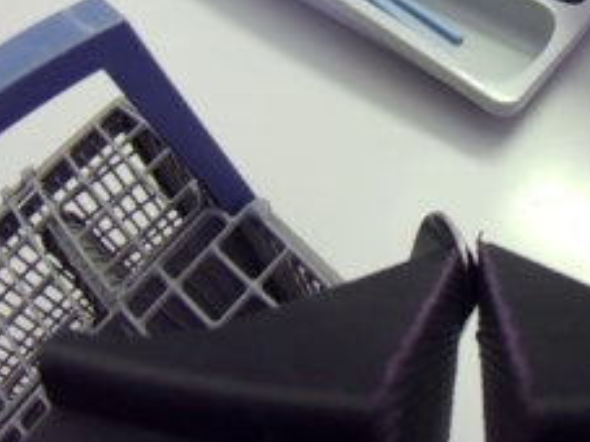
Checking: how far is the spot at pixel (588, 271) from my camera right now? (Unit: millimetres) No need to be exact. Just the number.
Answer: 275
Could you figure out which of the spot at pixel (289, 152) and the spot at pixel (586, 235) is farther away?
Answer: spot at pixel (289, 152)
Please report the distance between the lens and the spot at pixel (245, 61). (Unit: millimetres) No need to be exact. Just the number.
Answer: 393
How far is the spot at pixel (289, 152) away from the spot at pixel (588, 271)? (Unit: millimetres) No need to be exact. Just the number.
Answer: 182
